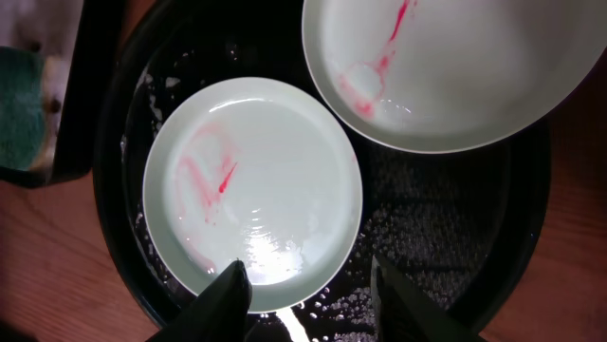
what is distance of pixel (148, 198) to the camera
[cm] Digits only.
26.9

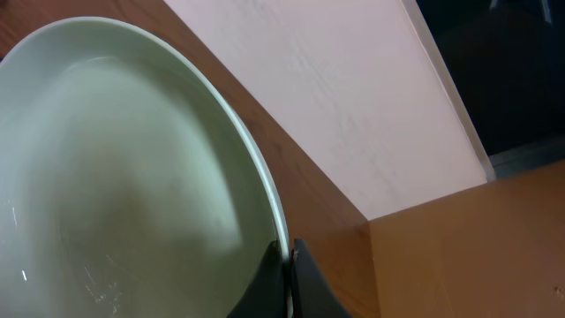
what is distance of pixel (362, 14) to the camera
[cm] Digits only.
54.3

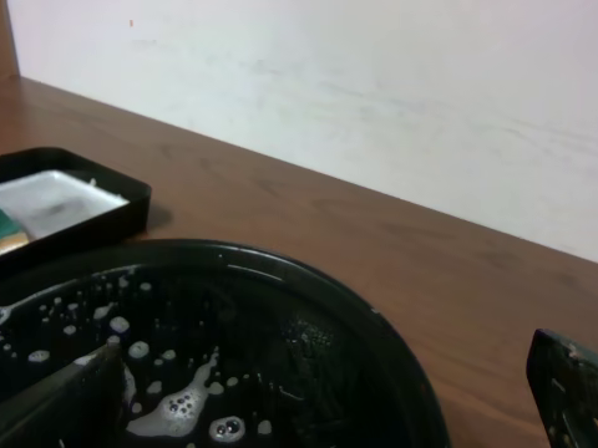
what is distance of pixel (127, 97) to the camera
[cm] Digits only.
80.6

